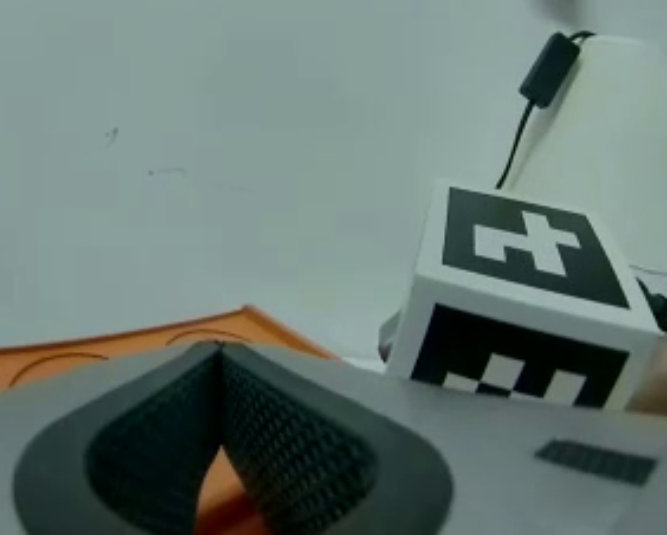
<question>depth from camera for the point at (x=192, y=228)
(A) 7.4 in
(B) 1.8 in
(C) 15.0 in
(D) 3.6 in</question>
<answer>C</answer>
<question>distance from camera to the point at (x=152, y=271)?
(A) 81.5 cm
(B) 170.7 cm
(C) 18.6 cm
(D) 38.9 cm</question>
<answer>D</answer>
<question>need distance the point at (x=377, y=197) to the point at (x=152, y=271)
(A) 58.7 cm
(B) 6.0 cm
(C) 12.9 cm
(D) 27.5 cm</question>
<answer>D</answer>
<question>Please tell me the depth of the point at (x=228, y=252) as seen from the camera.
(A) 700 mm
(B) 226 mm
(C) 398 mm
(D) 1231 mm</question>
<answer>C</answer>
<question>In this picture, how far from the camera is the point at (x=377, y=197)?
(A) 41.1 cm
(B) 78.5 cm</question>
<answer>A</answer>
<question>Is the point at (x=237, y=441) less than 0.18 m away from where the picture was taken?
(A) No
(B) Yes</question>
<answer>B</answer>
